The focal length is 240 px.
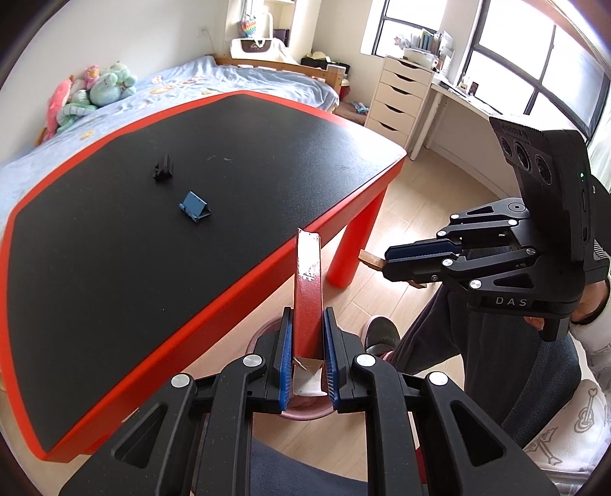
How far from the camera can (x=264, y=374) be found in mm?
75

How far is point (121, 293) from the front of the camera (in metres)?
0.152

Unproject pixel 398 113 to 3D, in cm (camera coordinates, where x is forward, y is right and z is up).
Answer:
(125.6, 59.0, 96.3)

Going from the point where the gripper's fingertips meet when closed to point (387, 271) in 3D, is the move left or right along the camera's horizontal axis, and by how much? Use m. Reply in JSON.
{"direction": "right", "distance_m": 0.058}

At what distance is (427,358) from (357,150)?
0.394 meters

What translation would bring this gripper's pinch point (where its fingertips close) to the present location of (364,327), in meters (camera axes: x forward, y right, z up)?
(0.531, 0.166, -0.166)

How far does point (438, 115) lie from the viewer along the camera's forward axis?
1435 millimetres

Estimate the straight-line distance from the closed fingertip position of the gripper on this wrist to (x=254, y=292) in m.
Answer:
0.077

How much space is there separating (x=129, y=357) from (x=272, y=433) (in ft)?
1.610

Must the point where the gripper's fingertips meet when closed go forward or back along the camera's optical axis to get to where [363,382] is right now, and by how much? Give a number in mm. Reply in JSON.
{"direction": "back", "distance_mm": 59}

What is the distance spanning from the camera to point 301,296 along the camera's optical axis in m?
0.116

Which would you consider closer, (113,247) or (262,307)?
(113,247)

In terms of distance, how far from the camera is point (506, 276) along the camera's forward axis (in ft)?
0.318

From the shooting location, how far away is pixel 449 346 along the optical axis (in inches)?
12.92

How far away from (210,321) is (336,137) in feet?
1.162

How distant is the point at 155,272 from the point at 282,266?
0.375ft

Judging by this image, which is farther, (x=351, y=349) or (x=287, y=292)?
(x=287, y=292)

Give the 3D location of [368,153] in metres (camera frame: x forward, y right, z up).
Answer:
(0.348, 0.097, 0.171)

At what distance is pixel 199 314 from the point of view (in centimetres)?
15.7

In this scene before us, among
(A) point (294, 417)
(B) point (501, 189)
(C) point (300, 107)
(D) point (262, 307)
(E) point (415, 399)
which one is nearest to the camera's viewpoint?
(E) point (415, 399)

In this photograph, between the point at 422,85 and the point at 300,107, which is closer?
the point at 300,107

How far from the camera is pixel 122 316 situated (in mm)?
141

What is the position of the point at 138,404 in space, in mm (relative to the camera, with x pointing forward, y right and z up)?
(127, -139, -120)

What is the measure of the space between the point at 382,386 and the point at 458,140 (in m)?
2.174

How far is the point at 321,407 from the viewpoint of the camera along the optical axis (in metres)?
0.394

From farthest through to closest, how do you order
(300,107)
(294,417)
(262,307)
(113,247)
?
(262,307) → (300,107) → (294,417) → (113,247)

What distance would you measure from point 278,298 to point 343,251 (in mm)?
236
